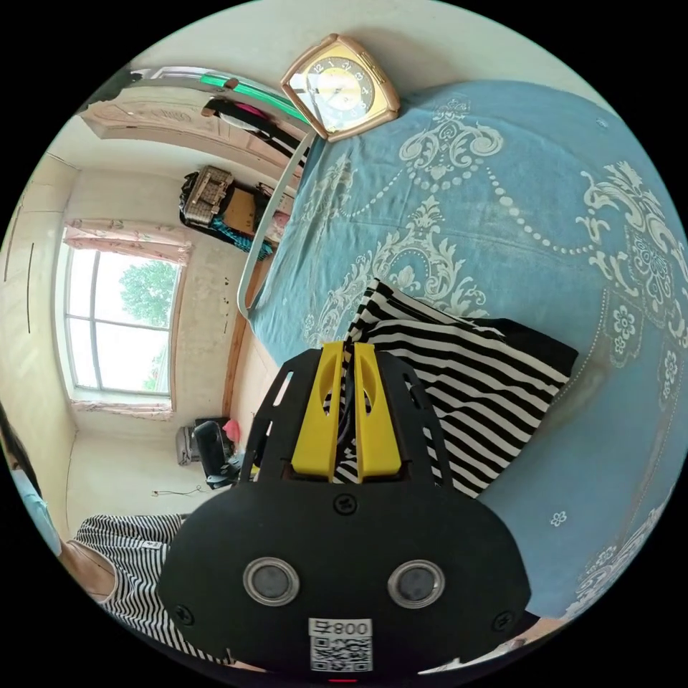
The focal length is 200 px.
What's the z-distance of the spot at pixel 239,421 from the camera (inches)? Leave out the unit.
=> 138.9
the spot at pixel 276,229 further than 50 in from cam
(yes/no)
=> Yes
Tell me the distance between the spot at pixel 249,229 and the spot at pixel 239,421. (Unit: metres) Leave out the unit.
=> 3.375
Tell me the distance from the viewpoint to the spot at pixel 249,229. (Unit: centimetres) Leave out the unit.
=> 214.2
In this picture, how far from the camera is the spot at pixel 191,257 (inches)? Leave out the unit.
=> 95.6
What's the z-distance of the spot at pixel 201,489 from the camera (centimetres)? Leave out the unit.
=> 263.6
